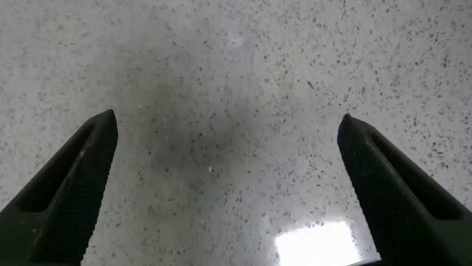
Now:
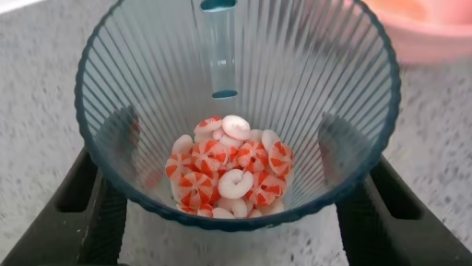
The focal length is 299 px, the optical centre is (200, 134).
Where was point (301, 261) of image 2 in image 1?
out of view
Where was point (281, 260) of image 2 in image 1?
out of view
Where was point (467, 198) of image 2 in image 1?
out of view
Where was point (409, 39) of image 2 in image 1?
out of view
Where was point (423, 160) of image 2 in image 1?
out of view
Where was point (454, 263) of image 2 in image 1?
on the gripper
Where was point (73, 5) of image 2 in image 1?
out of view
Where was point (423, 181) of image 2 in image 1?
out of view
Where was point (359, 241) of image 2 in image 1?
on the gripper
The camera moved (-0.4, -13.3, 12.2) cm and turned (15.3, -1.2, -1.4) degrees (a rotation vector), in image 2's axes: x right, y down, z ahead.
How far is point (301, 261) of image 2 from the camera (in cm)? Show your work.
In image 1: out of view, so can't triangulate
Depth by eye: about 18.3 cm
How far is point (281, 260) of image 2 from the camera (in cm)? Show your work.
In image 1: out of view, so can't triangulate
Depth by eye: about 18.5 cm
